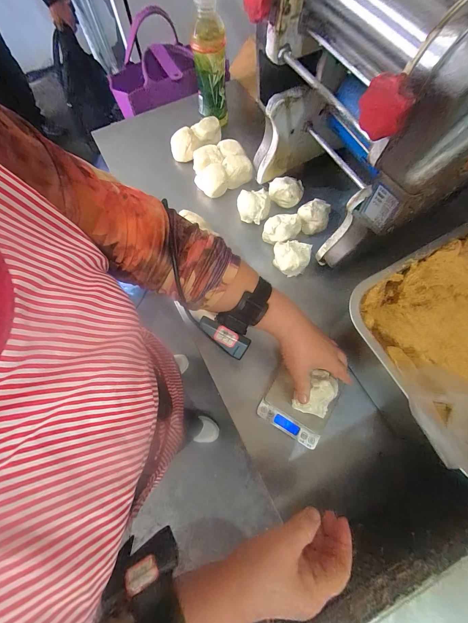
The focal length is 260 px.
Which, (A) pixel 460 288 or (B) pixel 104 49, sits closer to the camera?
(A) pixel 460 288

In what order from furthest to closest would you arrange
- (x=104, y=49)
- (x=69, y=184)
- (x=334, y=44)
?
(x=104, y=49), (x=334, y=44), (x=69, y=184)

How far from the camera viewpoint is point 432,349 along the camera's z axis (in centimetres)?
36.4

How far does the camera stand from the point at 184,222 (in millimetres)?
282

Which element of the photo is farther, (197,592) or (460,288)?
(460,288)

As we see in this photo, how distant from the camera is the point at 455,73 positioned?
186 mm

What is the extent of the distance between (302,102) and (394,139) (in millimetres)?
253

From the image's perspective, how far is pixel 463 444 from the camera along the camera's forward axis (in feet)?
0.820

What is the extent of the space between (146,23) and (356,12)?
0.776 m

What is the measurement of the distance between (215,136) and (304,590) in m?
0.722

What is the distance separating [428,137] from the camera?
0.229 m

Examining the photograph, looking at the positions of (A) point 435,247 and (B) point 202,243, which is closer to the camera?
(B) point 202,243

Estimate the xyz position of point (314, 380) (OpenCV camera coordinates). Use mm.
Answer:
(117, 101, 379)

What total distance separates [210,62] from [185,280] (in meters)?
0.506

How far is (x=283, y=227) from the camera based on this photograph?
1.618 feet

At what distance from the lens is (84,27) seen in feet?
4.779

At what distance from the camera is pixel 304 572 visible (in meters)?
0.241

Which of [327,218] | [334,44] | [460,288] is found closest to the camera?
[334,44]

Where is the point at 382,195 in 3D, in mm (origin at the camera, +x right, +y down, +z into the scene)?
(169, -133, 289)

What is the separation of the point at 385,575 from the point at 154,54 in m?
1.103

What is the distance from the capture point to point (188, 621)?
0.222 meters

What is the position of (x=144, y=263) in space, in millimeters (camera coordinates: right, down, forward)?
(-98, -52, 276)

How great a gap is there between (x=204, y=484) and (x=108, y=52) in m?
2.181
